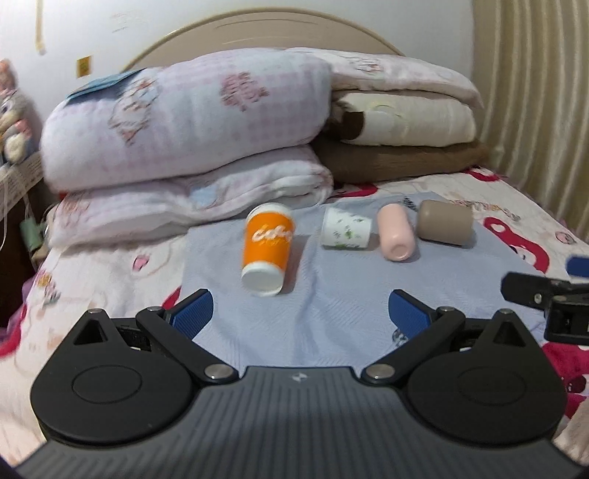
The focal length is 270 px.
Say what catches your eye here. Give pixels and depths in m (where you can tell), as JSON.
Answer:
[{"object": "pink cup", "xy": [395, 232], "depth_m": 0.431}, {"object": "light blue cloth", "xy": [331, 317], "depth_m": 0.356}, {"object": "orange paper cup", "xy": [267, 249], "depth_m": 0.390}, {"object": "taupe cup", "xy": [445, 222], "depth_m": 0.448}, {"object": "curtain", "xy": [545, 92]}]

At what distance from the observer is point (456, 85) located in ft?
2.173

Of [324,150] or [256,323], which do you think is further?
[324,150]

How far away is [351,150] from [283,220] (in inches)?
14.14

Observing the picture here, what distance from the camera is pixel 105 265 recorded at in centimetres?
43.4

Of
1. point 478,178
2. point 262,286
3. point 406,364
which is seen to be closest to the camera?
point 406,364

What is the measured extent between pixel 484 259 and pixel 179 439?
21.42 inches

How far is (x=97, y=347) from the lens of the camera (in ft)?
0.193

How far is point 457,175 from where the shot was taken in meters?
0.775

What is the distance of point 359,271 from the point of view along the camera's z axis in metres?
0.433

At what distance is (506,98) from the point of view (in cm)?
93.8

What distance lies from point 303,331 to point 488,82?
1437mm

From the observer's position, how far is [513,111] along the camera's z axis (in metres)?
0.917

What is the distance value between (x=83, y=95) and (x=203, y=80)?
0.869 ft

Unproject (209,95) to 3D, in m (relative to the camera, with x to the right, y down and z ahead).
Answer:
(-0.157, -0.236, 0.431)

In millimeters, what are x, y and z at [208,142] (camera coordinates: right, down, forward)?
(-163, -159, 466)

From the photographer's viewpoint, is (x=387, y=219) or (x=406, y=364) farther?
(x=387, y=219)

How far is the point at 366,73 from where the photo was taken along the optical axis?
23.90 inches
